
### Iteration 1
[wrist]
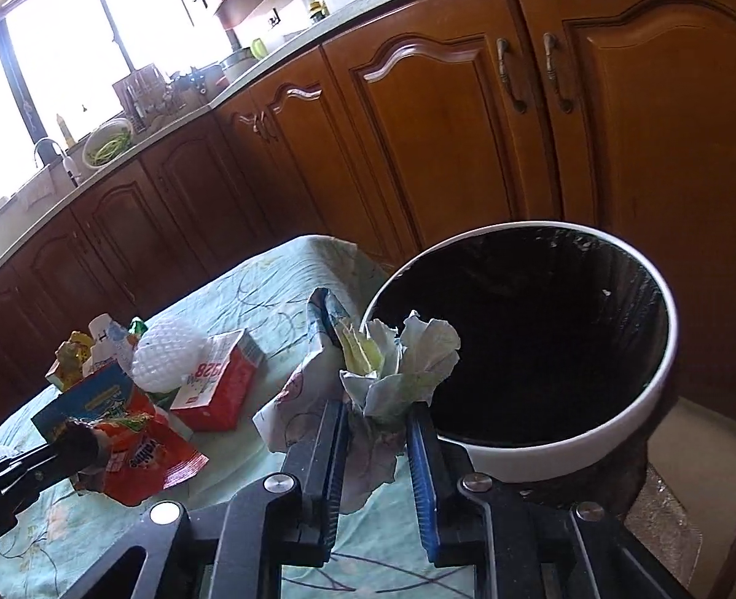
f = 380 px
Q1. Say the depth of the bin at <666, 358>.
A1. Approximately 14.1 cm.

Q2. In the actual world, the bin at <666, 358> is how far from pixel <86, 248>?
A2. Approximately 165.2 cm.

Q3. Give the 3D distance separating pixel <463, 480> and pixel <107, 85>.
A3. Approximately 228.7 cm.


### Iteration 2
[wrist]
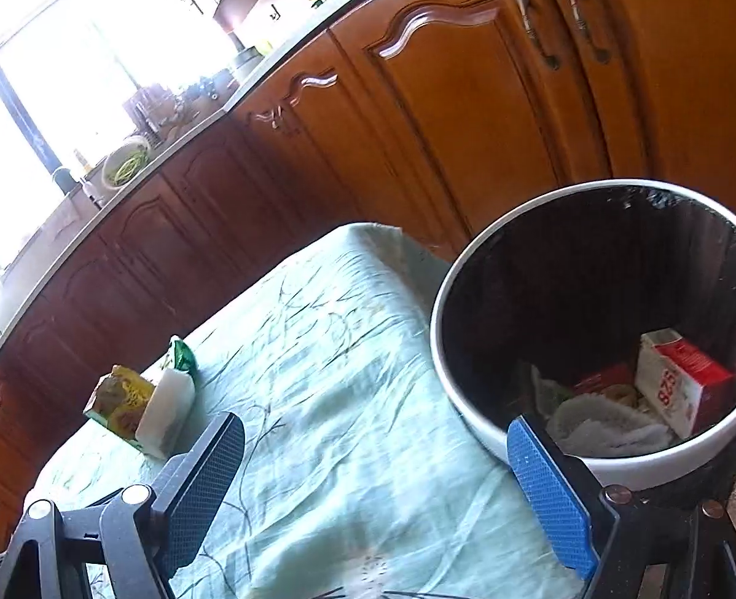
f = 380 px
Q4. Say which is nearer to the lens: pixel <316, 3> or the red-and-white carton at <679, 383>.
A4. The red-and-white carton at <679, 383>.

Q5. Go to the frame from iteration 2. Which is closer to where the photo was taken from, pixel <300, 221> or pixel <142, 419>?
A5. Pixel <142, 419>.

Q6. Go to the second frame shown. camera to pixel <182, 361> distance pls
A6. Approximately 36.2 cm.

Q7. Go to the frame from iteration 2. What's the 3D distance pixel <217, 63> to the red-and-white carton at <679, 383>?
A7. Approximately 203.5 cm.

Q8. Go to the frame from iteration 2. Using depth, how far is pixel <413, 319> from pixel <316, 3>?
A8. Approximately 151.1 cm.

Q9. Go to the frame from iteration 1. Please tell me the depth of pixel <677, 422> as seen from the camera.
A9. Approximately 49.2 cm.

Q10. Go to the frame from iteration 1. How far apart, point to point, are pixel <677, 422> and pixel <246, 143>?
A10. Approximately 151.5 cm.

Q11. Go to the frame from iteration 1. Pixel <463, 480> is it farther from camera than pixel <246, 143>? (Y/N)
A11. N.

